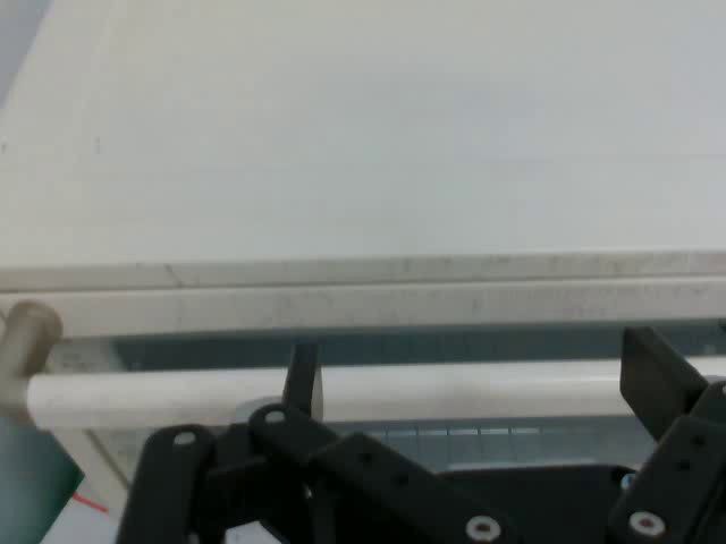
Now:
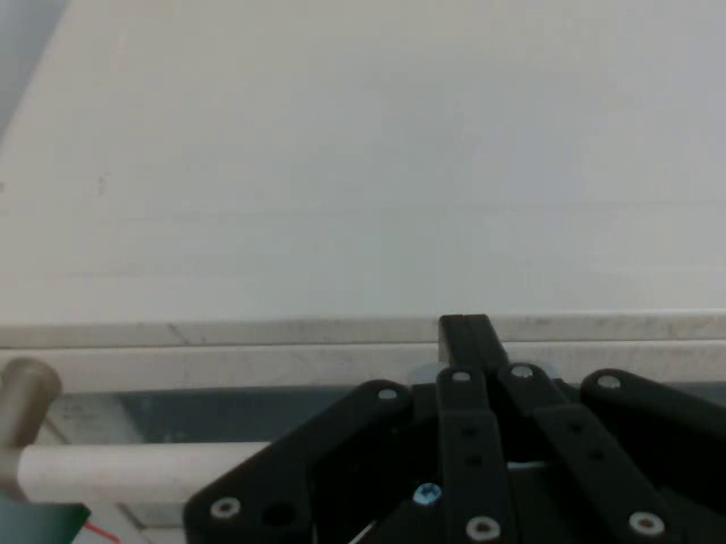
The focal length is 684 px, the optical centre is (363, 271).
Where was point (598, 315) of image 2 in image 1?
[553, 254]
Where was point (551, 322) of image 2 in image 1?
[512, 261]
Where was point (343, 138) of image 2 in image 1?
[322, 104]
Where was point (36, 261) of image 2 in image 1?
[39, 212]
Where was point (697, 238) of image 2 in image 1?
[640, 188]
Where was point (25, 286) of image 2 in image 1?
[29, 234]
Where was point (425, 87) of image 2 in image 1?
[397, 59]
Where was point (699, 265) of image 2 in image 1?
[642, 210]
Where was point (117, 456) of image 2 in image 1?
[119, 383]
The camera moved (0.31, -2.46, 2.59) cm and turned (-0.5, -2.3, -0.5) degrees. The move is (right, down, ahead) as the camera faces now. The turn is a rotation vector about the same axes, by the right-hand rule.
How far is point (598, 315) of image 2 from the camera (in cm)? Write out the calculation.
In image 1: (553, 254)
Lens distortion: small
Without the rotation = (553, 254) rotated by (0.5, 2.3, 0.5) degrees = (583, 250)
Shift in y = 250 - 315 = -65 px
Pixels from centre = 250 - 271 = -21 px
Depth = (focal length × move down - pixels from centre × move ahead) / shift = (684 × (-2.46) - (-21) × 2.59) / (-65) = (-1682.64 - (-54.39)) / (-65) = -1628.25 / (-65) = 25.1 cm
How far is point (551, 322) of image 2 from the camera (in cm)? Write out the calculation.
In image 1: (512, 261)
Lens distortion: small
Without the rotation = (512, 261) rotated by (0.5, 2.3, 0.5) degrees = (541, 256)
Shift in y = 256 - 322 = -66 px
Pixels from centre = 256 - 271 = -15 px
Depth = (focal length × move down - pixels from centre × move ahead) / shift = (684 × (-2.46) - (-15) × 2.59) / (-66) = (-1682.64 - (-38.85)) / (-66) = -1643.79 / (-66) = 24.9 cm
